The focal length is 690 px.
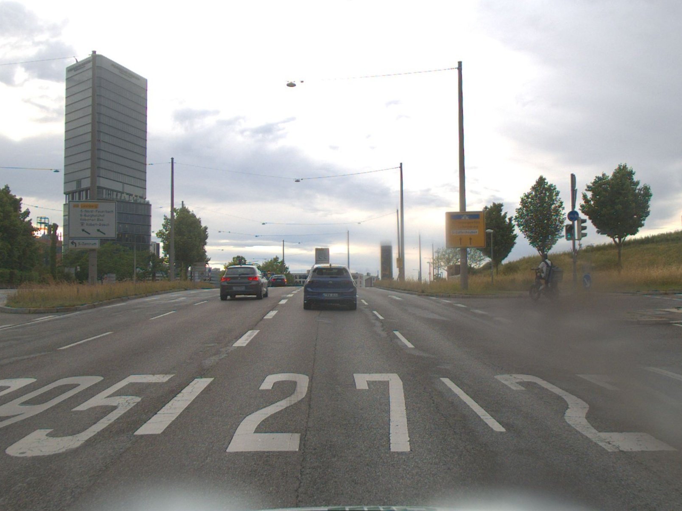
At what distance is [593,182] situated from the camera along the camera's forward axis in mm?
37048

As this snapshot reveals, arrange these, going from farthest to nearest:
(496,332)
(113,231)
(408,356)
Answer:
(113,231), (496,332), (408,356)

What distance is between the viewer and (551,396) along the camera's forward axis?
25.8 feet

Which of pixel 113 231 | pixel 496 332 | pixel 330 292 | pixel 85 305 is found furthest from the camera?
pixel 113 231

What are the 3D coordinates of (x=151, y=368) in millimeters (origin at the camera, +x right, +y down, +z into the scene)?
(-2795, 1590, 10216)

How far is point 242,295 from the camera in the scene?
93.8ft

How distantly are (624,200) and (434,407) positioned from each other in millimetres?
31790

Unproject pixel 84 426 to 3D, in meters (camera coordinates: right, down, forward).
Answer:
(-2.47, 1.57, 6.65)

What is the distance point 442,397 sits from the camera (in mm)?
7798

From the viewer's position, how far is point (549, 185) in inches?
1963

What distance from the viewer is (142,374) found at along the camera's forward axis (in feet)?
31.4

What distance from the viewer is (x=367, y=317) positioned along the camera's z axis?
770 inches

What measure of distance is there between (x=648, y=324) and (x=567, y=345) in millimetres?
4259

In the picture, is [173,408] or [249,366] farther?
[249,366]

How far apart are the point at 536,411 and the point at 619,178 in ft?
105

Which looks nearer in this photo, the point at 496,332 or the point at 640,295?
the point at 496,332

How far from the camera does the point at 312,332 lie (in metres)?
15.2

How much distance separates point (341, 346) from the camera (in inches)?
496

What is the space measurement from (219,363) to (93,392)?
2557 mm

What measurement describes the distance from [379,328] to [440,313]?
5244 mm

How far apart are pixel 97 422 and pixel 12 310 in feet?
59.4

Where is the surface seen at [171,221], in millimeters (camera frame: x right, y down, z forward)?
(-18699, -3614, 76349)
